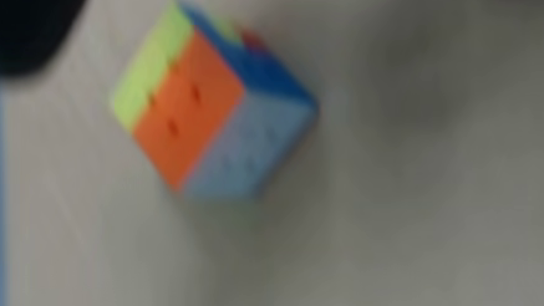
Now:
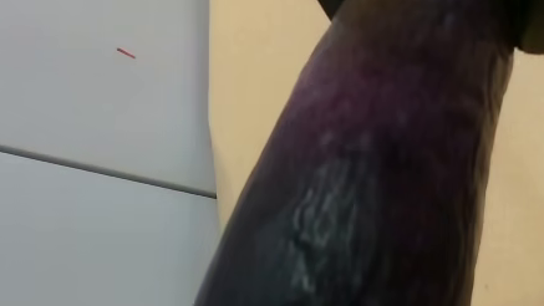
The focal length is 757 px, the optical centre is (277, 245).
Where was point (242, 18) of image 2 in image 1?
out of view
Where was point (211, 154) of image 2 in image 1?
out of view
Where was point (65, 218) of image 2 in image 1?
out of view
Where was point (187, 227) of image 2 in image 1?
out of view
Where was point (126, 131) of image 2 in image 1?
out of view
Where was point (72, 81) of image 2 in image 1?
out of view
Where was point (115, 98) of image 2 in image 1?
out of view
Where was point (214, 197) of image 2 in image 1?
out of view
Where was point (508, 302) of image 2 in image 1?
out of view
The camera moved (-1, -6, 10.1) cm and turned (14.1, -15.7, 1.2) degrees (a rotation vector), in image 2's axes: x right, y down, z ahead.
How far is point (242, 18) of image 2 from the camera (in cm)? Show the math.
Same point in image 1: out of view, so can't triangulate
Depth ≈ 43.5 cm
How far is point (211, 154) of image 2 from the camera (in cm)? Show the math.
Same point in image 1: out of view, so can't triangulate
Depth ≈ 45.7 cm
